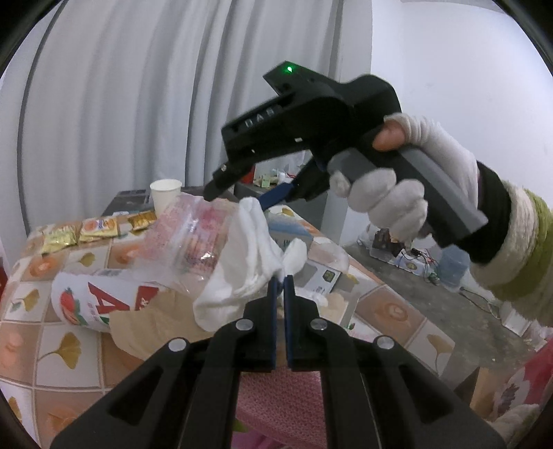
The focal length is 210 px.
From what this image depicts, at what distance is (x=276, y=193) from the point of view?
0.239 metres

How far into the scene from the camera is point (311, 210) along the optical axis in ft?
4.458

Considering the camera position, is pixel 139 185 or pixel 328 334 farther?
pixel 139 185

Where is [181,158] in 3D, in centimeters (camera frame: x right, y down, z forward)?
(-47.1, -37.2, 94.0)

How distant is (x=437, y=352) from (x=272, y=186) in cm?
114.9

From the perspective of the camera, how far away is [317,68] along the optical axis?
3.938 ft

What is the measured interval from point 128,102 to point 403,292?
1.818 metres

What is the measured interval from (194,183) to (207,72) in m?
0.589

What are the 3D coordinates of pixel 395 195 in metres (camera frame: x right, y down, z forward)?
(0.071, -0.023, 0.112)

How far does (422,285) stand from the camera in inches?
46.38

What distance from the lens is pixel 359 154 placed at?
12.8 centimetres

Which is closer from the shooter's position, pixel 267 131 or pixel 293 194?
pixel 267 131

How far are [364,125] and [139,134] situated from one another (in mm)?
1110

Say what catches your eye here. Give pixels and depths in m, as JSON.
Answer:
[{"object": "white glove", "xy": [242, 276], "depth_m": 0.129}]

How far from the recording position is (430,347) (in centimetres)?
19.3

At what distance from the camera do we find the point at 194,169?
3.260 feet

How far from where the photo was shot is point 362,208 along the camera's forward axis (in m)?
0.131

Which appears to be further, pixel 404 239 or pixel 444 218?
pixel 404 239
